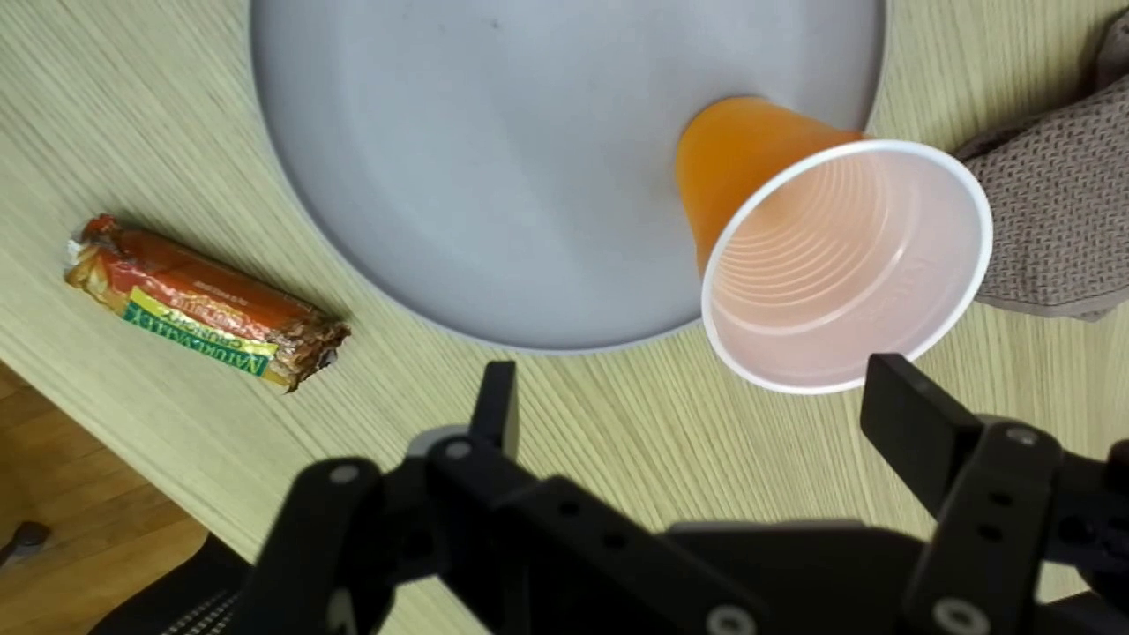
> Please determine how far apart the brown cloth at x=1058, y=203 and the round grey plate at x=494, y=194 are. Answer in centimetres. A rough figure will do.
Around 27 cm
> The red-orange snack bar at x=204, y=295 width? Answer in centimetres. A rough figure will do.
Around 4 cm
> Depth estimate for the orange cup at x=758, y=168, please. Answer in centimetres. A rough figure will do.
Around 20 cm
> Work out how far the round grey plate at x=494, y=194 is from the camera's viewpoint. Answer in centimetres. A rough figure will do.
Around 31 cm
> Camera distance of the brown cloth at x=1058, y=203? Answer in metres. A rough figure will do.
Around 0.31 m
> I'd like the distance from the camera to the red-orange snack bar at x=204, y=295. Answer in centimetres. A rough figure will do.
Around 30 cm
